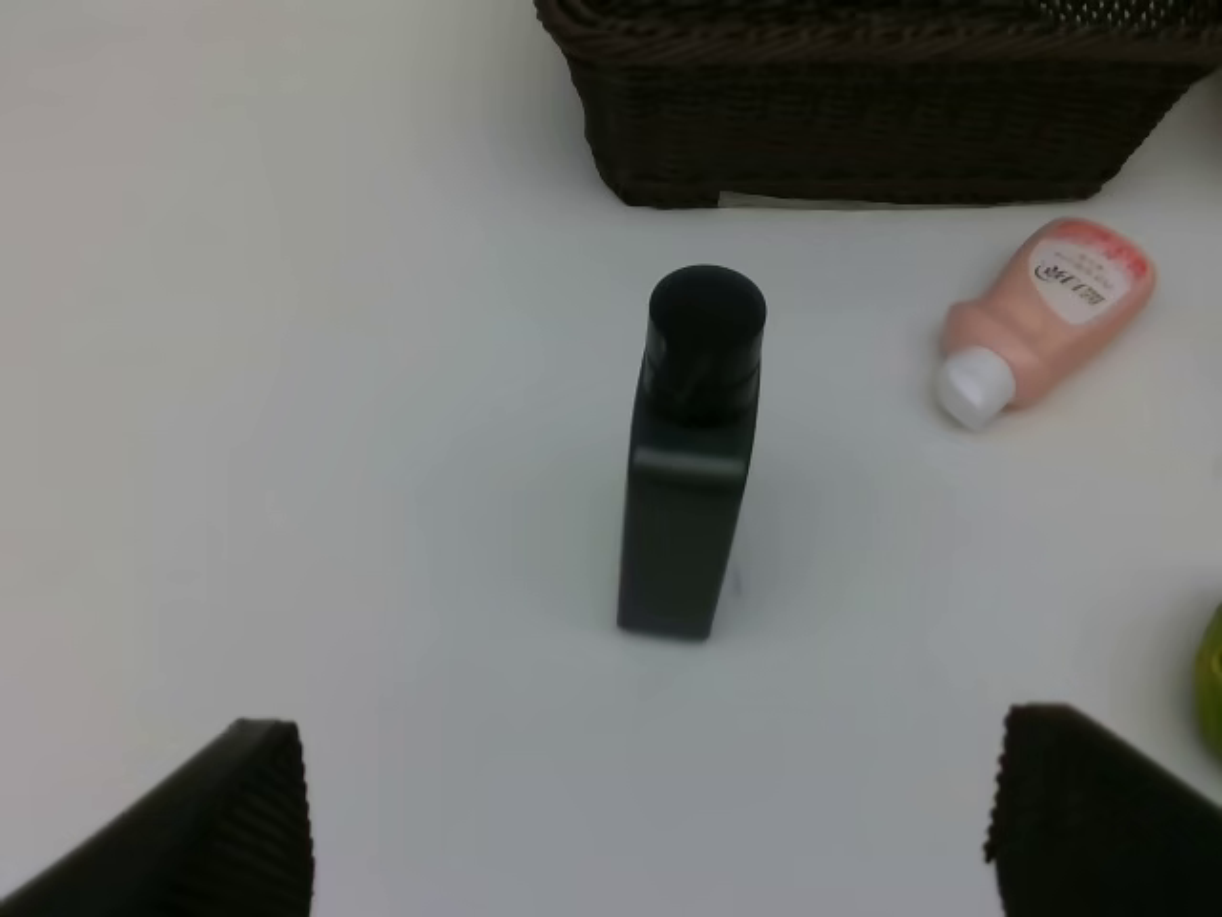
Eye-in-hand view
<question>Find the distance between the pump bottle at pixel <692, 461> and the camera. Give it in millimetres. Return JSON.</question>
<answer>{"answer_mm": 316}</answer>
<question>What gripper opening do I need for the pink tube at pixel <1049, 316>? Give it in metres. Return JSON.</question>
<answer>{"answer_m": 0.049}</answer>
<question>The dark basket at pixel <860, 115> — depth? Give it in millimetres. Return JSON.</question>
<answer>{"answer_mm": 483}</answer>
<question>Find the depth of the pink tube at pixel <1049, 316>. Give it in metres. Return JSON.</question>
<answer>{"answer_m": 0.462}</answer>
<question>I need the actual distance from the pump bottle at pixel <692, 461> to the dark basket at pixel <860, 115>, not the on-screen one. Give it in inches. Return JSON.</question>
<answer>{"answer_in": 9.2}</answer>
